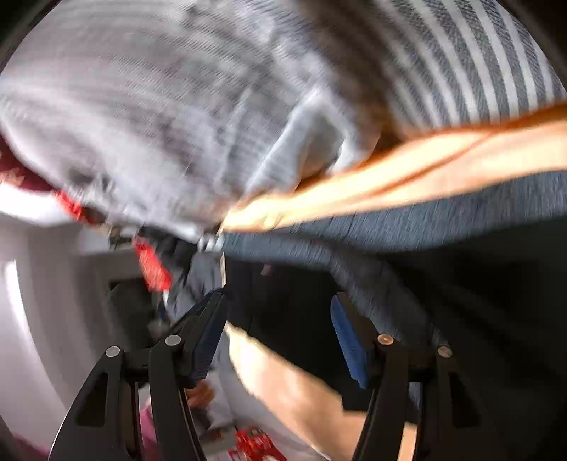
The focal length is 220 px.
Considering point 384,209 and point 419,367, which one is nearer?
point 419,367

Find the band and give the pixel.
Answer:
(407, 227)

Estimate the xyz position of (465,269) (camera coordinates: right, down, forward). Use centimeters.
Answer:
(13.1, 2.0, 11.3)

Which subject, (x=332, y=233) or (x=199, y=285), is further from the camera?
(x=199, y=285)

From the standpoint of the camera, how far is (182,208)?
1.108ft

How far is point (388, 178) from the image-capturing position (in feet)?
0.475

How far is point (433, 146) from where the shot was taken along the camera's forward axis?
0.348 feet

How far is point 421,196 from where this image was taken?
0.440 feet

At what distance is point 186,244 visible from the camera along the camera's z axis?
0.733m

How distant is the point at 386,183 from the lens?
0.148 m

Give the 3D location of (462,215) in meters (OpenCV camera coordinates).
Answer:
(0.123, -0.018, 0.109)

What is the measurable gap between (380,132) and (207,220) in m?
0.355

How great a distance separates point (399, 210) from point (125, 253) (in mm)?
3793

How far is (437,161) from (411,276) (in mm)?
93

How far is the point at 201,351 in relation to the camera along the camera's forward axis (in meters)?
0.071

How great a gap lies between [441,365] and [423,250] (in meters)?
0.115

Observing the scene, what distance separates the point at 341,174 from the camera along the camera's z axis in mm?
175

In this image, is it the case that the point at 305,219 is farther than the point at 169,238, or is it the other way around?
the point at 169,238
